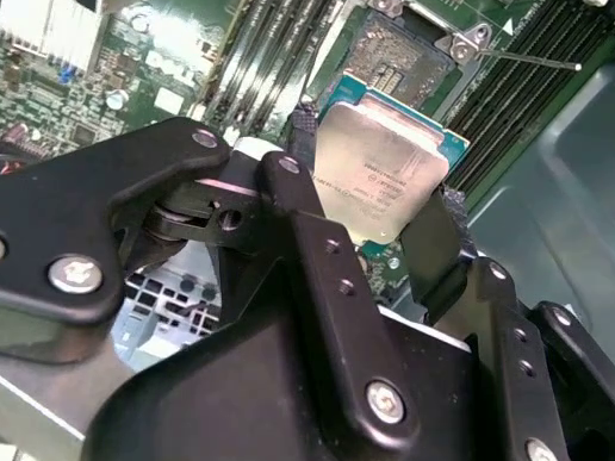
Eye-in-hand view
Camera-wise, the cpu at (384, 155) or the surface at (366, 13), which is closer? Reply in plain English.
Checking the cpu at (384, 155) against the surface at (366, 13), the one with less depth is the cpu at (384, 155).
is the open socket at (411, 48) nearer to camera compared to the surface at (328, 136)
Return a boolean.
False
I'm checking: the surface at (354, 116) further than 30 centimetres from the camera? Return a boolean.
False
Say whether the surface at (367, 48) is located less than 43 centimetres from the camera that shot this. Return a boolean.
True
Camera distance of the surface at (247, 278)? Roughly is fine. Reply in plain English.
The distance between the lens and the surface at (247, 278) is 10 centimetres.
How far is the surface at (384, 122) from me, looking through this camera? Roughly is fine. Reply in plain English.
The surface at (384, 122) lies at roughly 14 centimetres from the camera.
